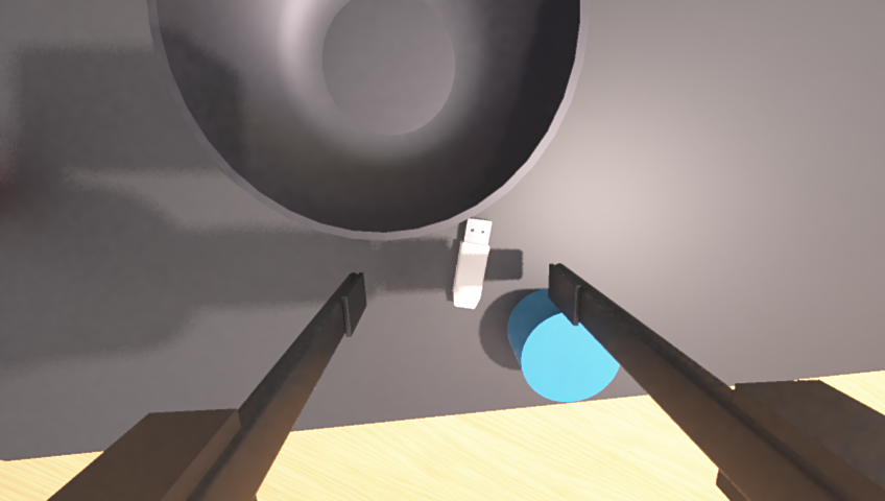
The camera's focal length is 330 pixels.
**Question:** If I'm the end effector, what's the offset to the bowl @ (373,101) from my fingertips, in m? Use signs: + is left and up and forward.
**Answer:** +0.038, +0.081, +0.023

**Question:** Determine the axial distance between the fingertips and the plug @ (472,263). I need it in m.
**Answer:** 0.017

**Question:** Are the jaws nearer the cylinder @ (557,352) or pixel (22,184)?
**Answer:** cylinder @ (557,352)

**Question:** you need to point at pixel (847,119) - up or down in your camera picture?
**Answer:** up

